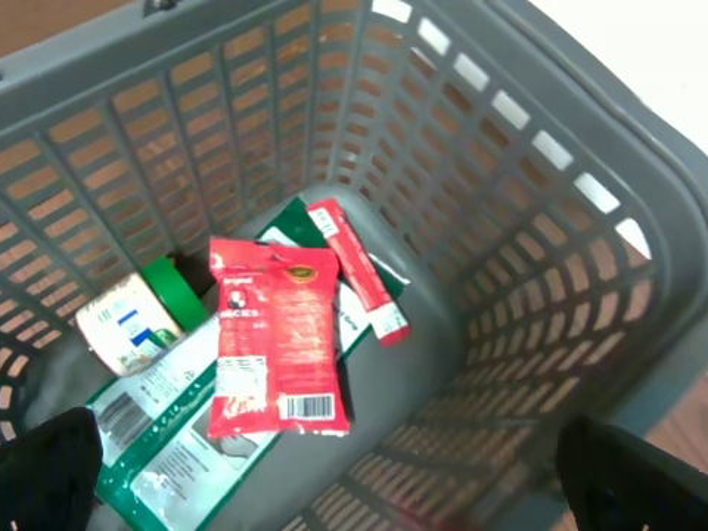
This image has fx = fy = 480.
(1) To point the jaws dead-on at the basket at (58, 164), how much should they move horizontally and vertically in the tool frame? Report lengths in mm.
Solution: Left: 148 mm and up: 6 mm
(2) left or right to line up w/ the red candy bag at (278, 393)?
Solution: Left
(3) Tell me how much farther the gripper must advance to line up with the basket at (58, 164). Report lengths in mm.
Solution: 191 mm
(4) In the direction the fingers point, how far is the red candy bag at (278, 393) ahead of the jaws? Report lengths in mm.
Solution: 224 mm
